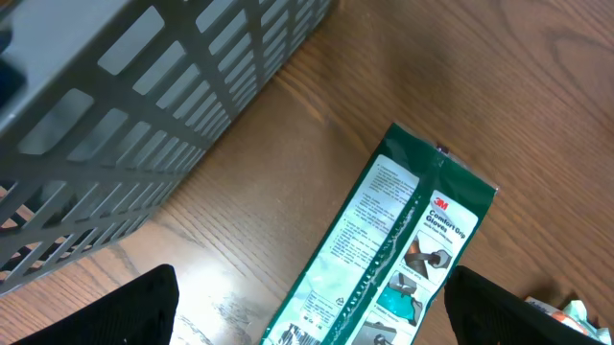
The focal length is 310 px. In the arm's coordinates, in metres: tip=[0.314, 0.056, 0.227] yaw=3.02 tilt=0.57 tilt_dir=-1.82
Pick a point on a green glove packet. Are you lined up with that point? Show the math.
Green glove packet: pixel (393, 259)
Going straight down, the gripper lands at: (290, 229)
Error right in the picture ≈ 0.107 m
Error up in the picture ≈ -0.029 m
Picture right, in the arm's axes = (cos(yaw), sin(yaw)) = (cos(3.02), sin(3.02)) = (-0.993, 0.121)
Picture up, in the arm's axes = (-sin(yaw), cos(yaw)) = (-0.121, -0.993)
Move = error right × picture right + error up × picture up = 0.107 × (-0.993, 0.121) + (-0.029) × (-0.121, -0.993) = (-0.103, 0.042) m
Target = tip + move = (0.314, 0.056) + (-0.103, 0.042) = (0.211, 0.098) m
Length of the move = √((-0.103)² + 0.042²) = 0.111 m
Lined up (within 0.02 m)? 0.111 ≥ 0.02, so no
